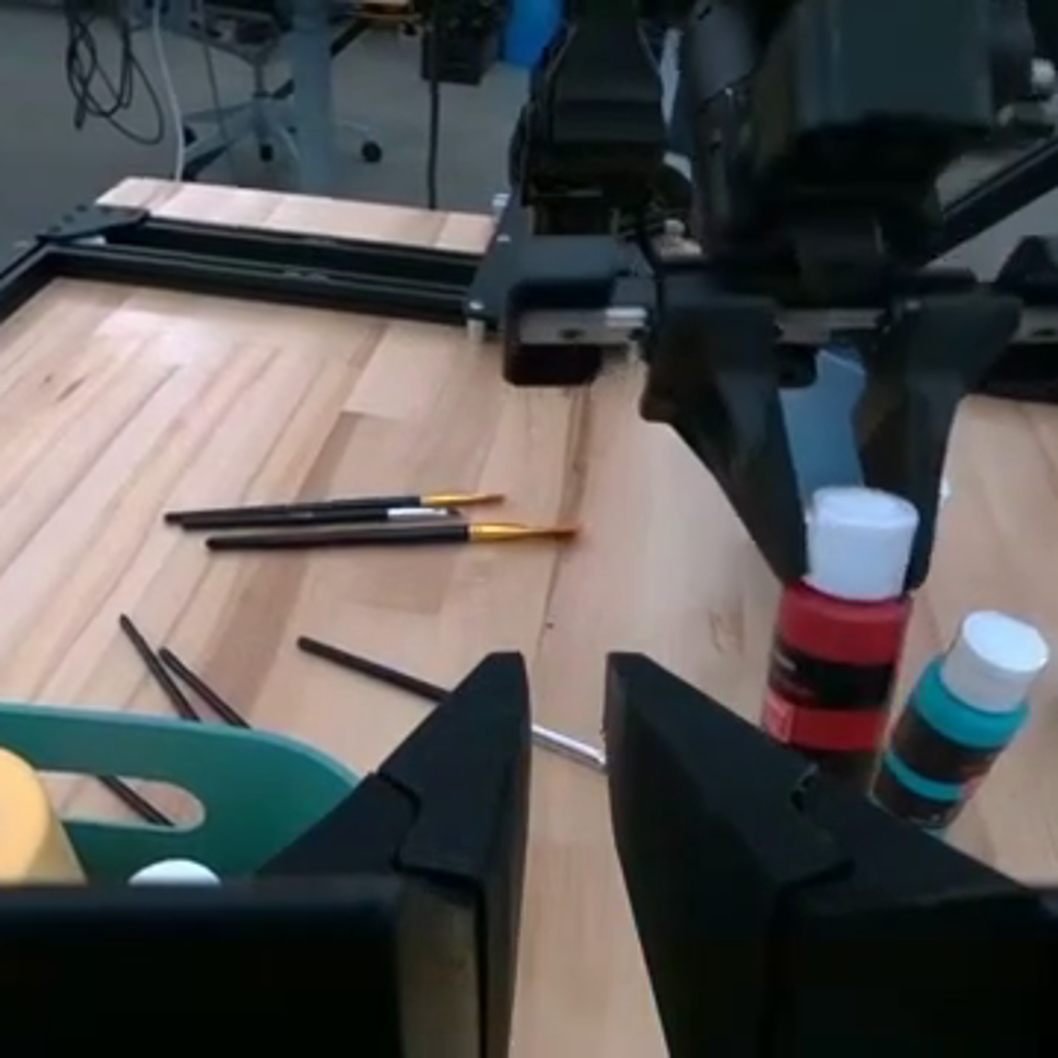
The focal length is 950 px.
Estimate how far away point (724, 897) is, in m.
0.067
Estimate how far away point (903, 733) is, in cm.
33.9
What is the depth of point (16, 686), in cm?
39.9
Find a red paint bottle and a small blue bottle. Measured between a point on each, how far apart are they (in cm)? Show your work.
Red paint bottle: at (847, 603), depth: about 25.2 cm
Small blue bottle: at (965, 709), depth: about 31.4 cm
Difference across the image: about 7.4 cm
Depth difference = 31.4 - 25.2 = 6.2 cm
Distance = sqrt(difference across the image^2 + depth difference^2) = sqrt(7.4^2 + 6.2^2) = 9.7 cm
